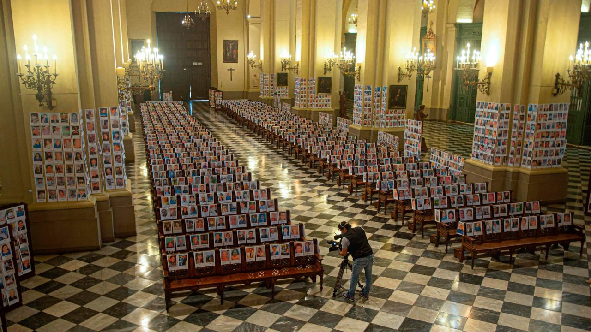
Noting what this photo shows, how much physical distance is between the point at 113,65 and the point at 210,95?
26.8 m

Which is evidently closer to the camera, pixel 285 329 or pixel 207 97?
pixel 285 329

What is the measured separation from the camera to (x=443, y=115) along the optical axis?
30.1m

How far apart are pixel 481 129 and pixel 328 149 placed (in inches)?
212

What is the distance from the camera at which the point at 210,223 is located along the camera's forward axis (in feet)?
30.0

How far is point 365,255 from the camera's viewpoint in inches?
299

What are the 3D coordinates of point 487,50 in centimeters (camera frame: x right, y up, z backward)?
(553, 333, -1322)

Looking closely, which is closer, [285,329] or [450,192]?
[285,329]

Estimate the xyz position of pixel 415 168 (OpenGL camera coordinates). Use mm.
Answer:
(3616, -91, -13844)

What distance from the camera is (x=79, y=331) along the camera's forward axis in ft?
23.0

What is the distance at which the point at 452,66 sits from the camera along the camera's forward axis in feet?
96.0

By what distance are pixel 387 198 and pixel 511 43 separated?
5.49 m

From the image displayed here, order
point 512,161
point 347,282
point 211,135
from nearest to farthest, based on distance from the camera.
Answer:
point 347,282, point 512,161, point 211,135

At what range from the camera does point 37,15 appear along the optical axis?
29.1ft

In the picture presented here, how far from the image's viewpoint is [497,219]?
9.69 meters

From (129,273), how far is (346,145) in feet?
31.8

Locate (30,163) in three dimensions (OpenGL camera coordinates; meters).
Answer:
(-5.40, 0.04, -9.35)

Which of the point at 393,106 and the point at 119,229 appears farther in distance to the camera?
the point at 393,106

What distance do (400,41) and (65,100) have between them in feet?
45.1

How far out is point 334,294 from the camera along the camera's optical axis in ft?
26.4

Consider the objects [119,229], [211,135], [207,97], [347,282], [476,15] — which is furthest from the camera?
[207,97]

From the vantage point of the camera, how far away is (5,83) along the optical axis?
30.6 feet

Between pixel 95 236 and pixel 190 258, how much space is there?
3354 mm
